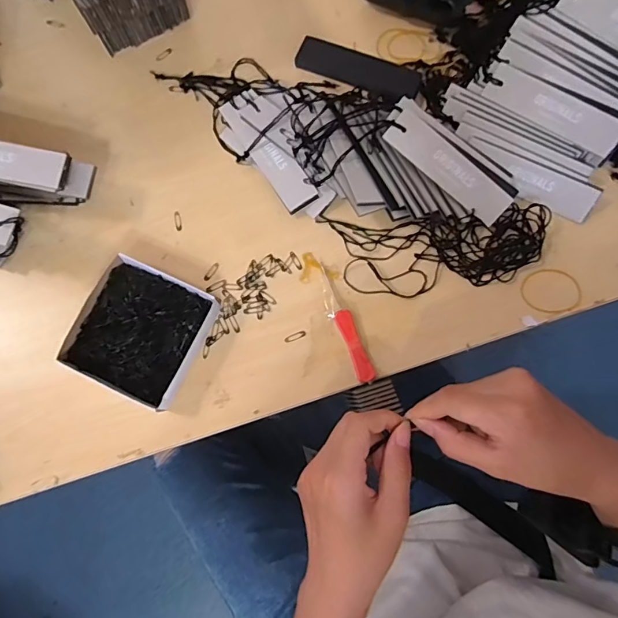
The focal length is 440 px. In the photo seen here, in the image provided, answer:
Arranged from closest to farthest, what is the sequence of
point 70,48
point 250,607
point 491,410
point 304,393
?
1. point 491,410
2. point 304,393
3. point 70,48
4. point 250,607

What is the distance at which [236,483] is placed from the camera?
0.562m

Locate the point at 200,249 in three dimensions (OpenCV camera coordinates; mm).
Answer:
(-101, -56, 411)

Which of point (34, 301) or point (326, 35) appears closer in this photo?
point (34, 301)

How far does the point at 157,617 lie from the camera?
1006mm

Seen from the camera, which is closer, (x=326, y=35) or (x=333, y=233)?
(x=333, y=233)

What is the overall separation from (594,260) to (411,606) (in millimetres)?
369

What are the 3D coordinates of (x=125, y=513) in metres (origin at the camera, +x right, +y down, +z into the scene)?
(-0.432, 0.482, 1.042)

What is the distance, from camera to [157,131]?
1.433 feet

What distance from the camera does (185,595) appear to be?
1009mm

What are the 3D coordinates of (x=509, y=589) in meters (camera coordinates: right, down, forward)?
(0.153, 0.215, 0.338)

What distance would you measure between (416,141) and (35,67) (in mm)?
393

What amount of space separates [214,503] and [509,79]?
56.0 centimetres

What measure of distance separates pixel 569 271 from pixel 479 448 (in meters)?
0.215

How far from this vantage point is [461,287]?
401 mm

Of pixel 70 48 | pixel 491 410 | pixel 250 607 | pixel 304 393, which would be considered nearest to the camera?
pixel 491 410

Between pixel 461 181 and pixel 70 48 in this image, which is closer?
pixel 461 181

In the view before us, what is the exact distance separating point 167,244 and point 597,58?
421 mm

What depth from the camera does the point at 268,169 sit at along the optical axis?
0.413 metres

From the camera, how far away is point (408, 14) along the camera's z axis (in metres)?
0.454

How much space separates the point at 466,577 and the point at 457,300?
0.887 ft

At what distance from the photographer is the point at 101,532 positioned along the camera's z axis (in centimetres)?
105.0

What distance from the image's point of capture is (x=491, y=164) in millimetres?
406
